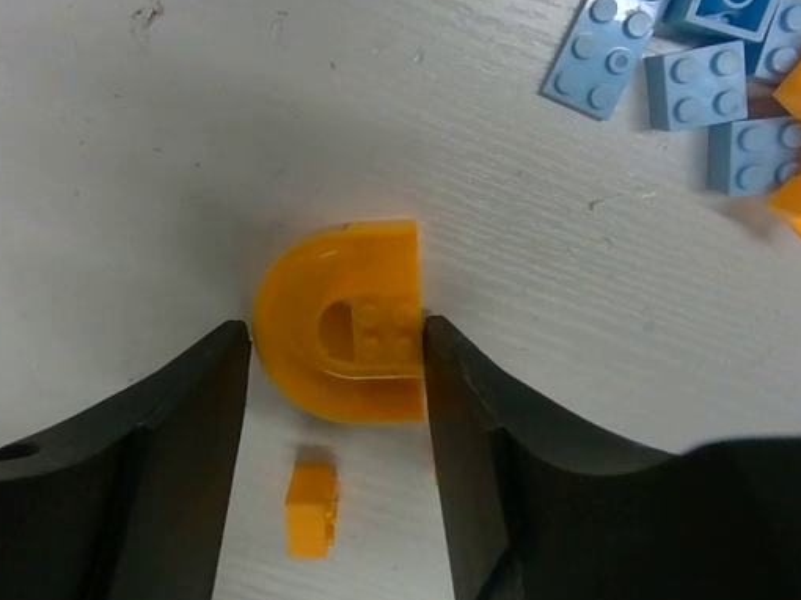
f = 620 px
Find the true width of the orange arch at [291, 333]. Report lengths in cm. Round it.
4 cm

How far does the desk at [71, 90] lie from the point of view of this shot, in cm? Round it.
14 cm

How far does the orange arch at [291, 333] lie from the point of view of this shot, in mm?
144 mm

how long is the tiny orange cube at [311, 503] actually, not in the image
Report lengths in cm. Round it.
2 cm

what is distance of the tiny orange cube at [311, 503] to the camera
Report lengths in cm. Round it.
15 cm

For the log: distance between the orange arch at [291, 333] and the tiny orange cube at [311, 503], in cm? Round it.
4 cm

